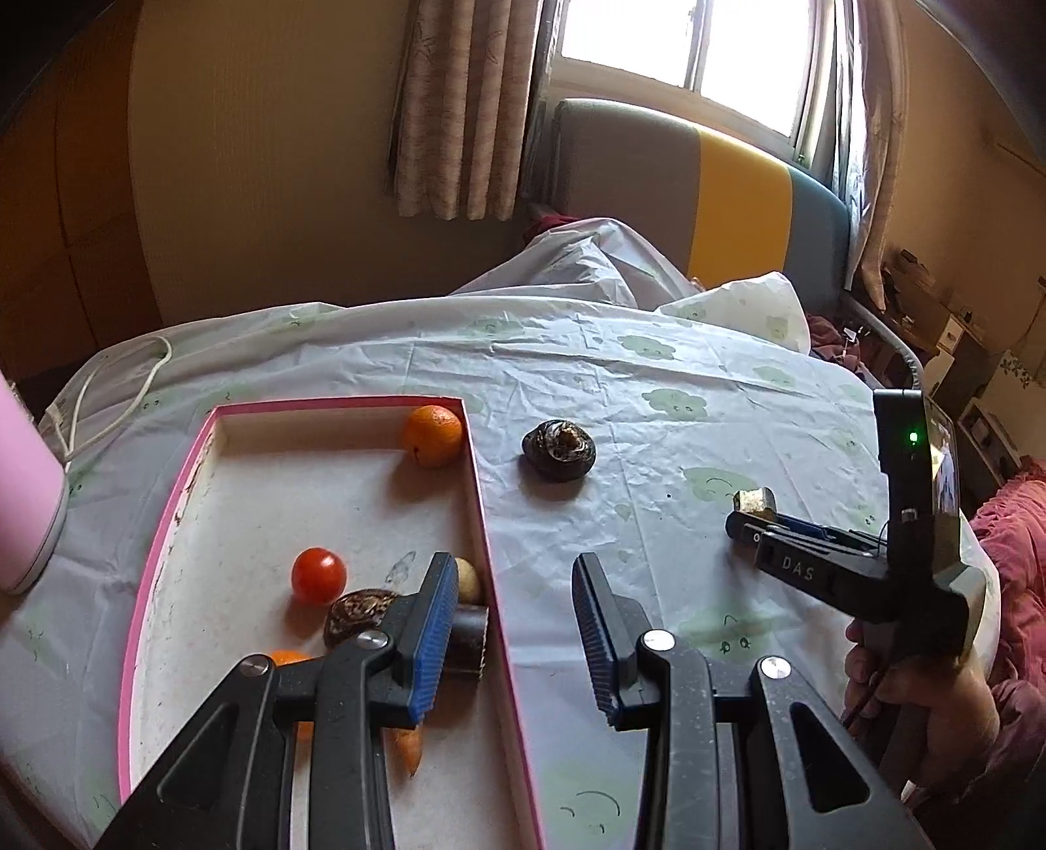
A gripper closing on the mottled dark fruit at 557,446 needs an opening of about 4.2 cm.
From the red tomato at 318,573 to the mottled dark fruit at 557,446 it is 16.4 cm.
